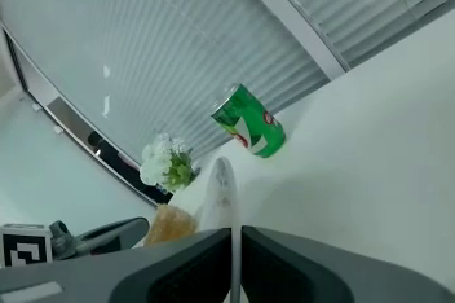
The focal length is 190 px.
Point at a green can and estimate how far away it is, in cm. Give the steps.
Location: (239, 113)
Endpoints: (222, 95), (277, 150)
Apparent size = sqrt((277 - 222)**2 + (150 - 95)**2) = 78 px
Physical size ~ 11.0 cm
Distance = focal length * physical size / apparent size = 190 * 11.0 / 78 = 26.8 cm
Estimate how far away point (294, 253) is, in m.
0.076
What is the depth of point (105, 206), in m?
1.552
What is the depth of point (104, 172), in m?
1.656
